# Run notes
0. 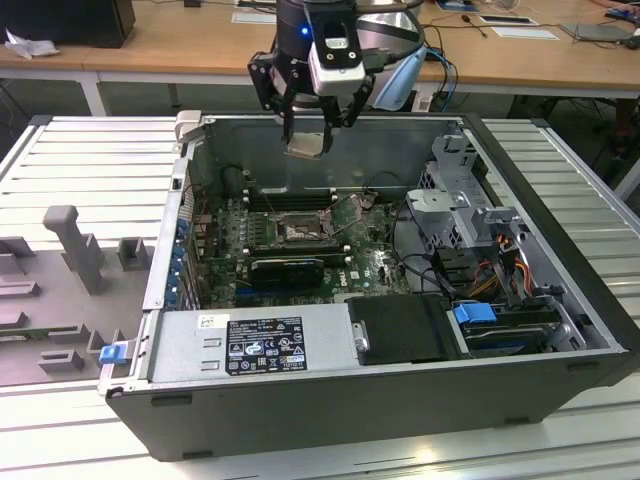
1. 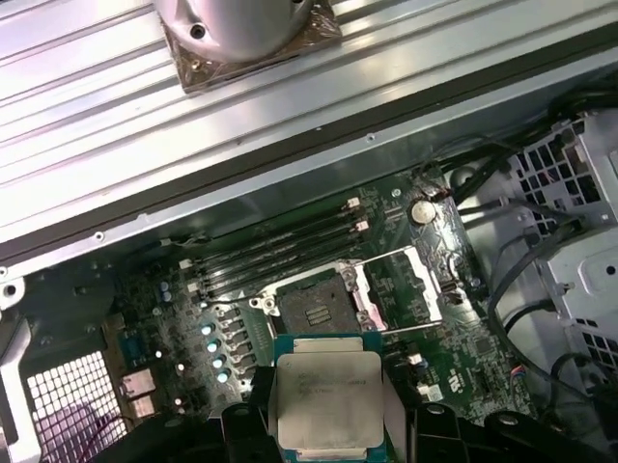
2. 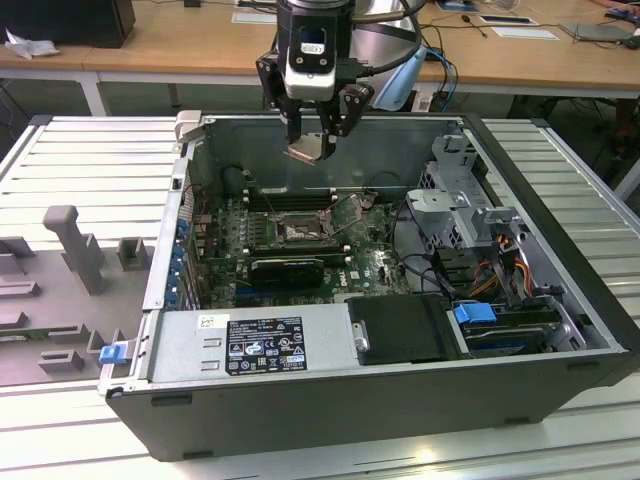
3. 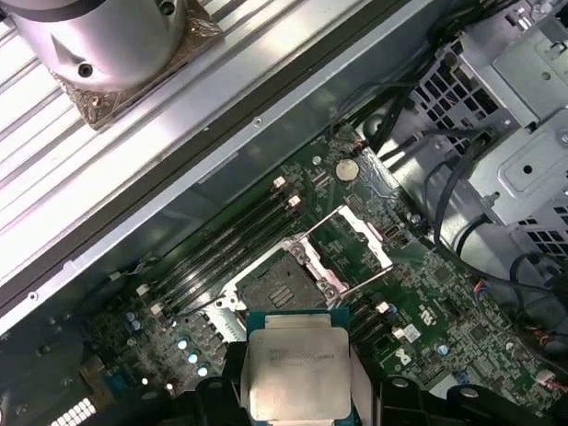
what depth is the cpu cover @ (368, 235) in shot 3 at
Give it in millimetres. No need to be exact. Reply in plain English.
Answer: The distance between the lens and the cpu cover @ (368, 235) in shot 3 is 273 mm.
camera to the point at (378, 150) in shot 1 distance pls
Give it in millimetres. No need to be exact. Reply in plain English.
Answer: The camera sees the point at (378, 150) in shot 1 at a depth of 192 mm.
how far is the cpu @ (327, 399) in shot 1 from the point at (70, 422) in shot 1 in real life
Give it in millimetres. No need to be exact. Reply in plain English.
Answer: The point at (70, 422) in shot 1 and the cpu @ (327, 399) in shot 1 are 181 mm apart.
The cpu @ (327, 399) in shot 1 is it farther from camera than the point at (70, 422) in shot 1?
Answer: No.
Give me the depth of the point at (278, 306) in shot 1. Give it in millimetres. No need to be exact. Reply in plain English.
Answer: The depth of the point at (278, 306) in shot 1 is 321 mm.
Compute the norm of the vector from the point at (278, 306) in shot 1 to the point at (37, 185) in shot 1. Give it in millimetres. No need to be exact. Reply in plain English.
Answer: Between the point at (278, 306) in shot 1 and the point at (37, 185) in shot 1, the distance is 258 mm.
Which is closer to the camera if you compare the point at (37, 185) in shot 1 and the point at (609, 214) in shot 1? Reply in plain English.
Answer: Measured from the camera, the closer of the point at (37, 185) in shot 1 and the point at (609, 214) in shot 1 is the point at (609, 214) in shot 1.
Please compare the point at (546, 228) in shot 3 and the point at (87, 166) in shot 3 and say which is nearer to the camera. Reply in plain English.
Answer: The point at (546, 228) in shot 3 and the point at (87, 166) in shot 3 differ in depth, and the closer of them is the point at (546, 228) in shot 3.
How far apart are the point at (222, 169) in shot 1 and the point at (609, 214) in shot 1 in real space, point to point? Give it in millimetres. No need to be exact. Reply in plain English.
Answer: The distance from the point at (222, 169) in shot 1 to the point at (609, 214) in shot 1 is 248 mm.
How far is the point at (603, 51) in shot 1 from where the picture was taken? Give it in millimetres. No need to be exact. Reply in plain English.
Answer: Relative to the camera, the point at (603, 51) in shot 1 sits at a depth of 183 mm.
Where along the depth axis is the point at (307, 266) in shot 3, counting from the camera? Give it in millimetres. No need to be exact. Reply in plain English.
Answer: In camera coordinates, the point at (307, 266) in shot 3 has a depth of 313 mm.
